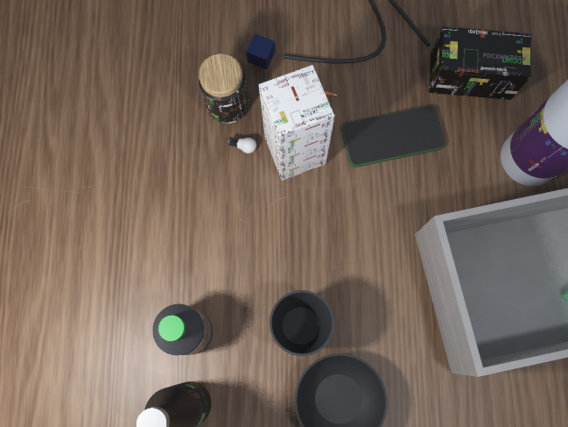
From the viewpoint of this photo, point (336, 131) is 904 millimetres away.
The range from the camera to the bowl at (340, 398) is 813 millimetres.
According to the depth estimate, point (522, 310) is 838 millimetres from the camera.
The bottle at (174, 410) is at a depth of 641 millimetres.
